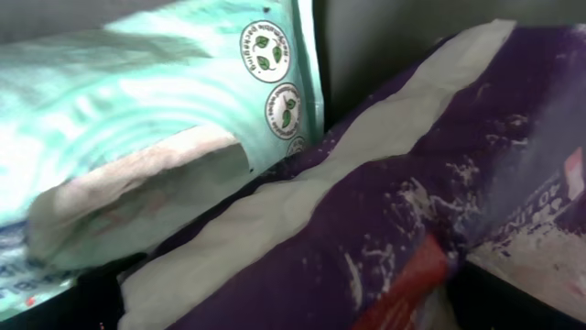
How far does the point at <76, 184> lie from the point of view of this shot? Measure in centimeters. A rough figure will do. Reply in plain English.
I'd say 9cm.

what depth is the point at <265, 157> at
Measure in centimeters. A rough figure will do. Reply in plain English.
Roughly 12cm from the viewpoint.

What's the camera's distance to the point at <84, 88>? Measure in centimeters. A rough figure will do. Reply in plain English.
Looks like 9cm.

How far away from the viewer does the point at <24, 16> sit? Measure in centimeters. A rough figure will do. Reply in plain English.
9cm.

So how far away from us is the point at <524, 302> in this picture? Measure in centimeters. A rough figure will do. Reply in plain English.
Around 6cm.

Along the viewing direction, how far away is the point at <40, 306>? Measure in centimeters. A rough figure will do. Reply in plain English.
6cm.

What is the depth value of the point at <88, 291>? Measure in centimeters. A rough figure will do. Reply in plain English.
It's about 7cm away.

